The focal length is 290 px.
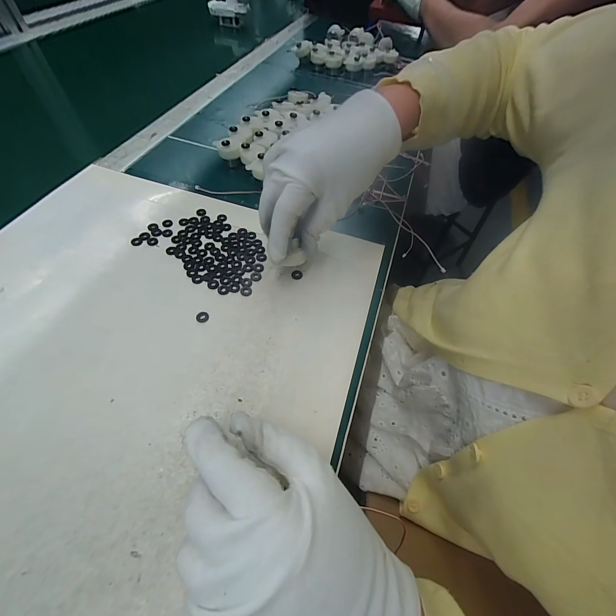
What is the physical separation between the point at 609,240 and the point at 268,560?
0.781 ft

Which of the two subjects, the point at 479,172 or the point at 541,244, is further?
the point at 479,172

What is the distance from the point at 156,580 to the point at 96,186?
15.25 inches

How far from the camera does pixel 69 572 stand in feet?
0.523

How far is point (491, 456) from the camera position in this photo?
19.6 cm

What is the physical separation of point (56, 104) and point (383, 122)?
0.843m

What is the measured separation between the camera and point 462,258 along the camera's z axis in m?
1.260

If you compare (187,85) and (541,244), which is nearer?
(541,244)

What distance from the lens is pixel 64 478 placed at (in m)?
0.184

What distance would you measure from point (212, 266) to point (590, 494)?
312mm

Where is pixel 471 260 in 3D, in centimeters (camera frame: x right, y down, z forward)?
(71.2, -20.3, 125.3)

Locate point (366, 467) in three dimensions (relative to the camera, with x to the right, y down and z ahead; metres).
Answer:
(0.066, 0.181, 0.321)

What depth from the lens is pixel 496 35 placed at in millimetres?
275

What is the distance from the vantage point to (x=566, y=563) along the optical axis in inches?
6.02

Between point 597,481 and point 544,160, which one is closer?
point 597,481

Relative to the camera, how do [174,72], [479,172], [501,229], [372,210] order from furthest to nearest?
[501,229], [479,172], [174,72], [372,210]

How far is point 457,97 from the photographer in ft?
0.831

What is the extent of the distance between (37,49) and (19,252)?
61.3cm

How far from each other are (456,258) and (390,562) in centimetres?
130.2

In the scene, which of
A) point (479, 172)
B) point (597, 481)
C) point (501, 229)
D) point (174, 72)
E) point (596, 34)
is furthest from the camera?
point (501, 229)

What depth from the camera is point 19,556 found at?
0.161 metres

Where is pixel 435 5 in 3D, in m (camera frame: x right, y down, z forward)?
(0.256, -0.609, 0.588)

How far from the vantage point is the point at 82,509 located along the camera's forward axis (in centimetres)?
17.5
